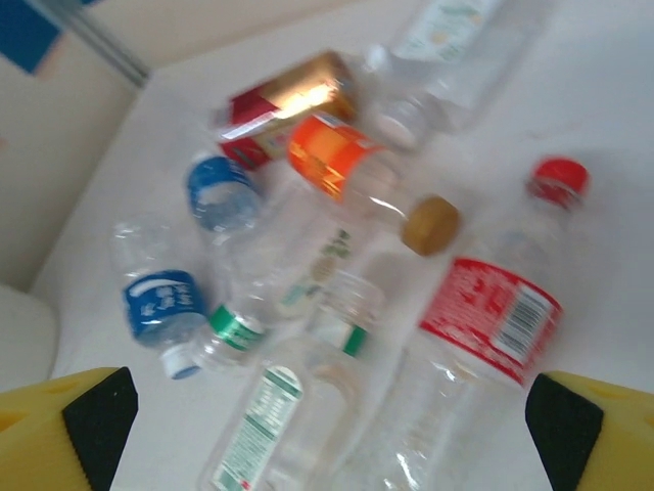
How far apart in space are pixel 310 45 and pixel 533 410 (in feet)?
1.639

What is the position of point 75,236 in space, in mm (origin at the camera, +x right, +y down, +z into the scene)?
(-374, -13, 597)

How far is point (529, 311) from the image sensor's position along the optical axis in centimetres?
19.5

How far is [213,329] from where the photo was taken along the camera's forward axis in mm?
303

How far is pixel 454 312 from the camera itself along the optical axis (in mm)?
202

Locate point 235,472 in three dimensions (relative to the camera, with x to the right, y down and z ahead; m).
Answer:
(-0.051, 0.130, 0.228)

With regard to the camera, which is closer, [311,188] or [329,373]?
[329,373]

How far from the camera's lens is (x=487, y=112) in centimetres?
31.9

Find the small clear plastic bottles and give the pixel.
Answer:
(332,159)

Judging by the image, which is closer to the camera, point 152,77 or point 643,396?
point 643,396

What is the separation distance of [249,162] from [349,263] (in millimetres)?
169

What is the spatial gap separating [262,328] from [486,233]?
17.6cm

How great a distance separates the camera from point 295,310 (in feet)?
0.997

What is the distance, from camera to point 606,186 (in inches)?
9.84

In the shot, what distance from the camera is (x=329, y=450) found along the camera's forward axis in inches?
10.43

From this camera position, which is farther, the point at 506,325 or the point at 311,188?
the point at 311,188

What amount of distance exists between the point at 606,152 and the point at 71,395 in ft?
1.009

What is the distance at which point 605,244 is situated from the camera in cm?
23.6
